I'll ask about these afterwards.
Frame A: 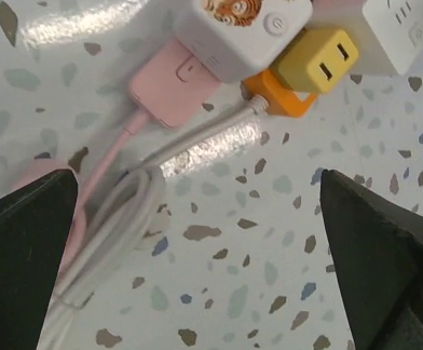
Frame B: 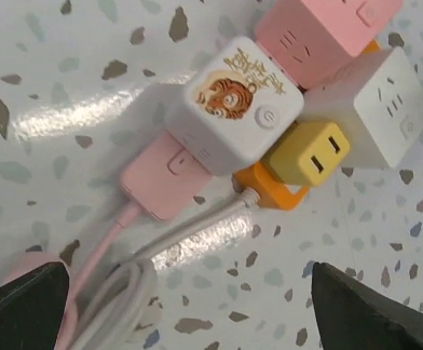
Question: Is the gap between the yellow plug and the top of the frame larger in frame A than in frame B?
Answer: no

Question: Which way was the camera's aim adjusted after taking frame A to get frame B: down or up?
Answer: up

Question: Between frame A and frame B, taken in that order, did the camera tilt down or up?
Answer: up

